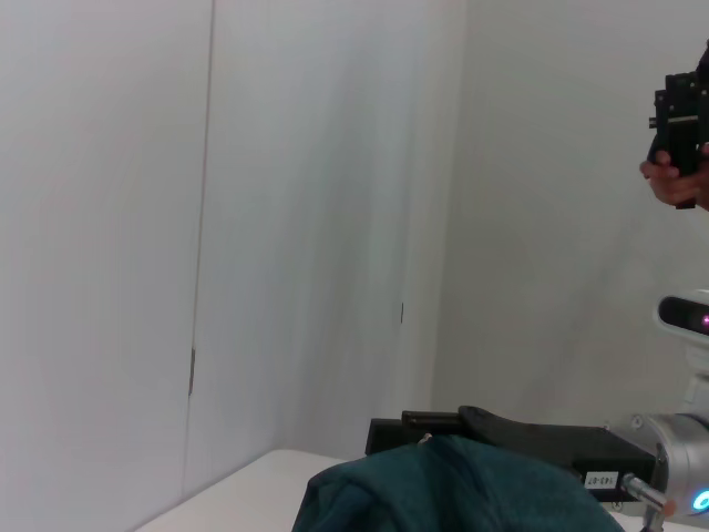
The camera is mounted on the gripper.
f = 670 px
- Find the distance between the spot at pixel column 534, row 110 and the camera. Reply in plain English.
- The depth is 1.67 m.
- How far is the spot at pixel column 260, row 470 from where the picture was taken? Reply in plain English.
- Approximately 0.76 m.
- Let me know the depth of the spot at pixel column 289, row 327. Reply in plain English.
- The camera is 0.85 m from the spot at pixel column 289, row 327.
